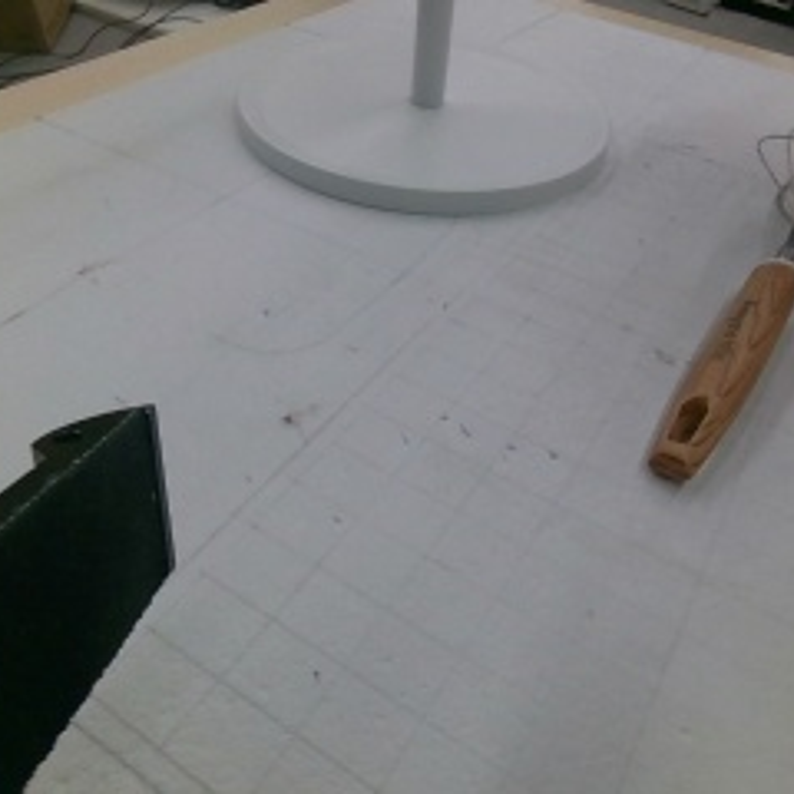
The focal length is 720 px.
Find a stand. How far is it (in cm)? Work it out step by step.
Pixel: (428, 127)
Edge pixels: (236, 107), (600, 107)
Apparent size = 600 - 236 = 364 px
Physical size: about 20.9 cm
Depth = focal length * physical size / apparent size = 720 * 20.9 / 364 = 41.3 cm
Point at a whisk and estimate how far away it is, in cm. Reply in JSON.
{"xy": [759, 299], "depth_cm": 28.0}
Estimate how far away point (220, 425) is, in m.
0.239
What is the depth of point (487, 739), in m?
0.175
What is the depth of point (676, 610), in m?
0.206
